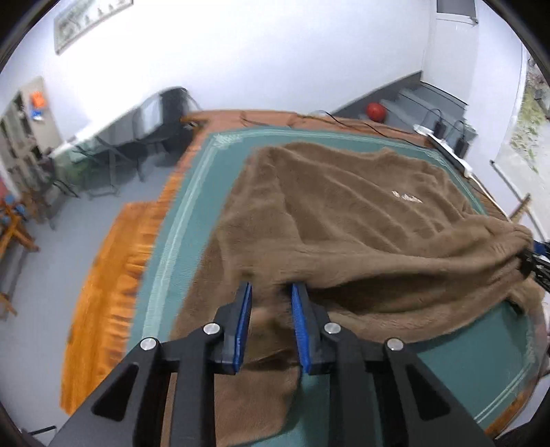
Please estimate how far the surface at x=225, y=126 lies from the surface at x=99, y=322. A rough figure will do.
0.77 meters
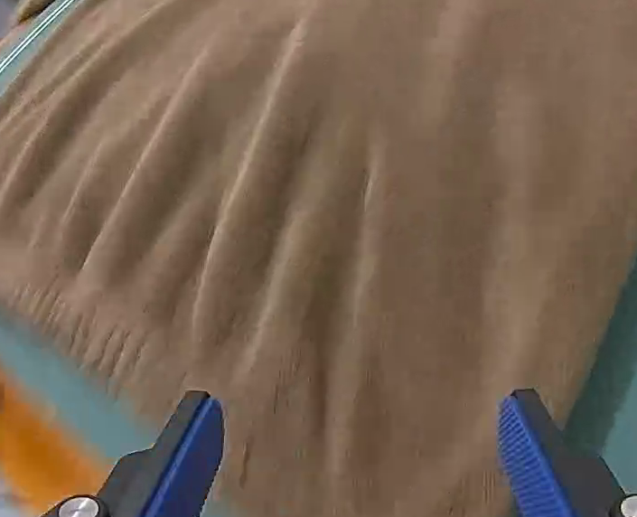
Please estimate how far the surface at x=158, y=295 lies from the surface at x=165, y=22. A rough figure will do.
0.23 meters
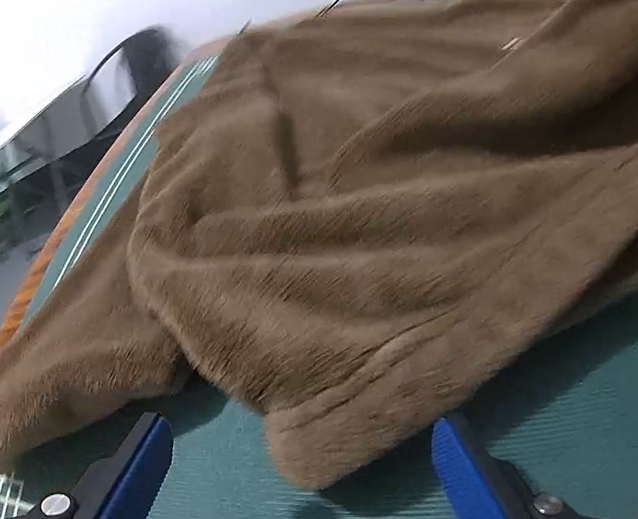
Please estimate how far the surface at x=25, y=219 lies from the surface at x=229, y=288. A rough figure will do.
3.08 meters
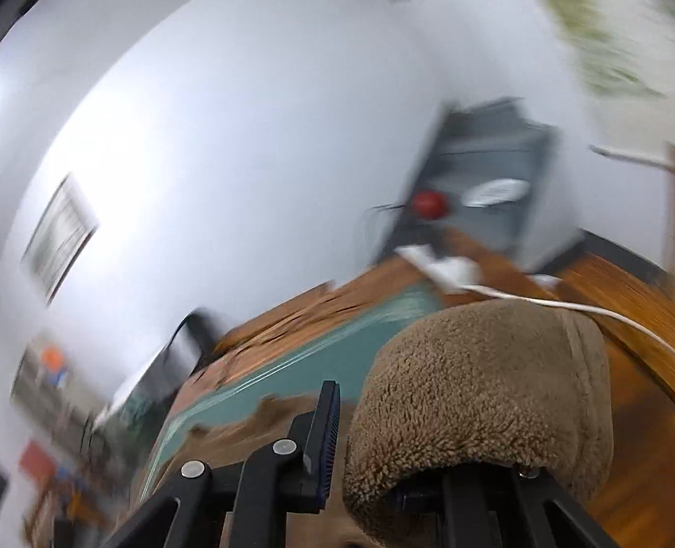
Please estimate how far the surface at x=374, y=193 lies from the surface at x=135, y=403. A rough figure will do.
2.68 meters
